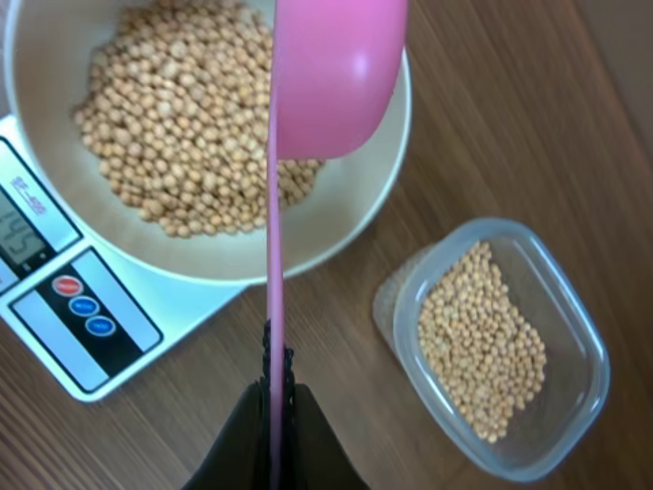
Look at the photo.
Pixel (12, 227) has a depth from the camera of 21.7cm.
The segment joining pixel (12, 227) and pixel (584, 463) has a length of 48.2cm.
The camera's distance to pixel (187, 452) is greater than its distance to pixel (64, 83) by 8.8cm.
